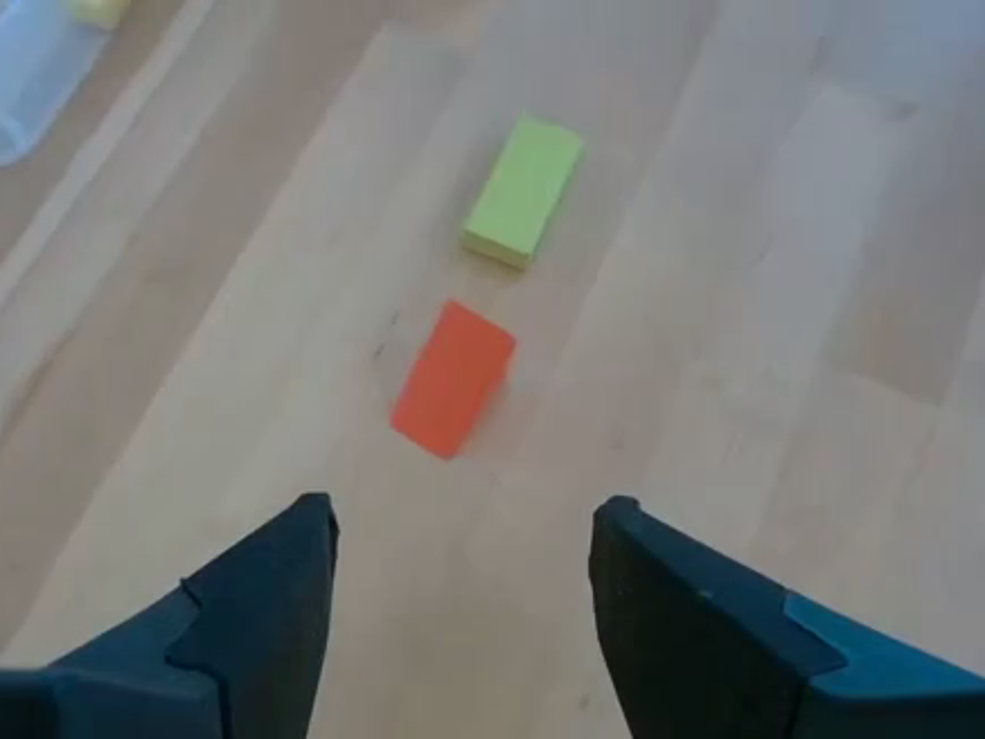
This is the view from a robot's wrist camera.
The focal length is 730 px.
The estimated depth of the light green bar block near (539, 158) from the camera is 31.4 centimetres.
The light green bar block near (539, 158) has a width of 3.0 centimetres.
